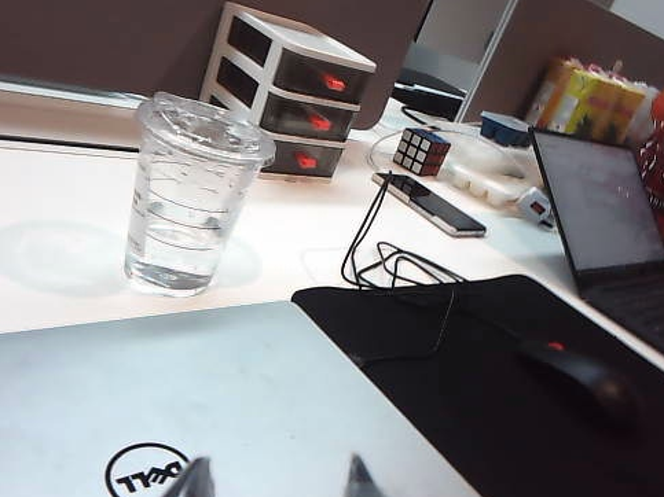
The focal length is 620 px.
Tell me the distance from the viewpoint to the laptop lid at (28, 423). Report lengths in cm. Answer in a sentence.
From the lens, the laptop lid at (28, 423) is about 28.6 cm away.

I'd like the distance from the camera to the cup at (193, 195). Report lengths in cm. Answer in a sentence.
The estimated depth of the cup at (193, 195) from the camera is 40.8 cm.

Tell me the distance between the camera and the open dark laptop at (604, 205). Report lengths in cm. Answer in a sentence.
Along the camera's viewing axis, the open dark laptop at (604, 205) is 84.4 cm out.

